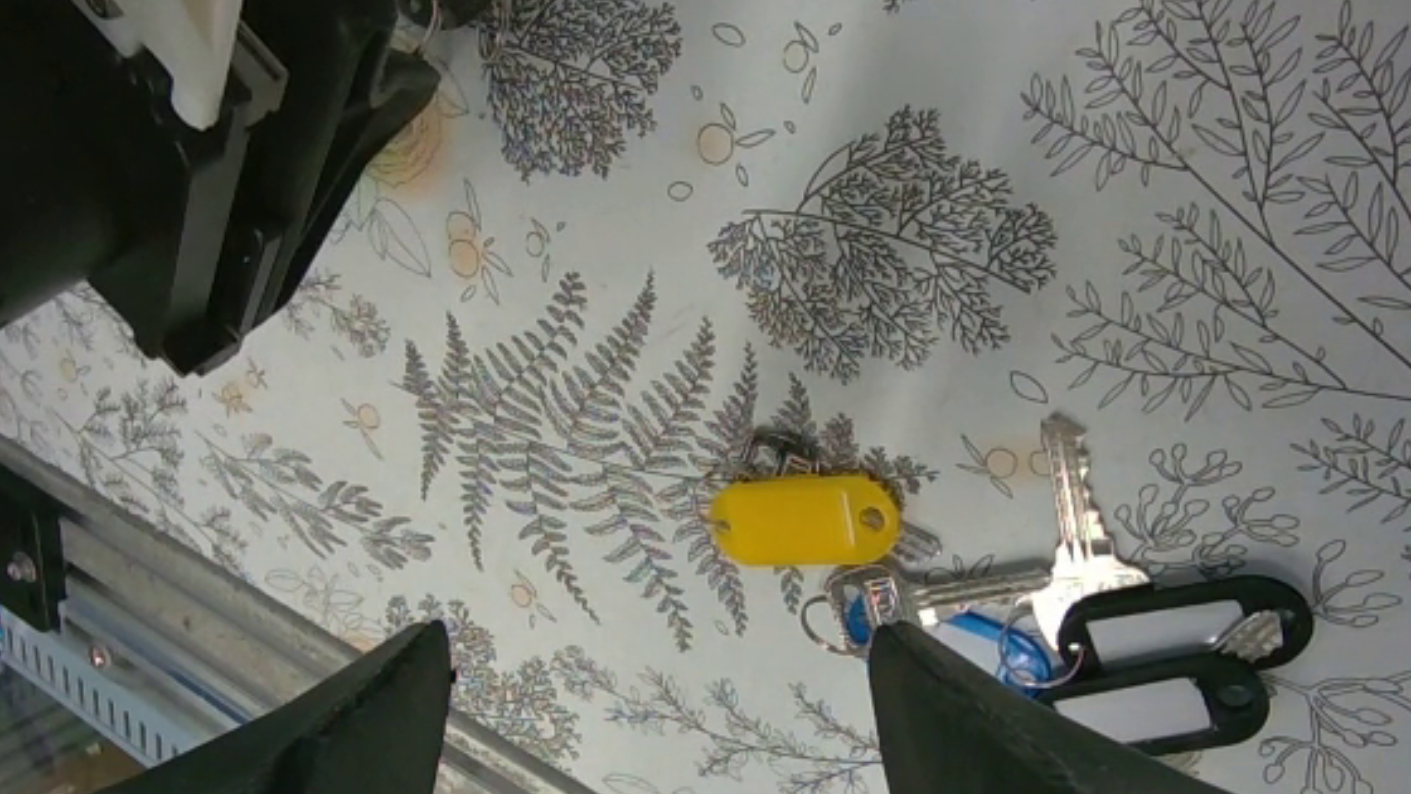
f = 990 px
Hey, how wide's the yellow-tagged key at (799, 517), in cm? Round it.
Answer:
2 cm
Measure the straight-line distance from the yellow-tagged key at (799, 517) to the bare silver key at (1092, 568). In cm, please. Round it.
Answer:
7 cm
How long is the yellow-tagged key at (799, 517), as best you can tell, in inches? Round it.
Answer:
2 in
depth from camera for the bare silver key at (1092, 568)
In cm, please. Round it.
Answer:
21 cm
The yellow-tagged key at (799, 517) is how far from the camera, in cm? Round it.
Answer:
24 cm
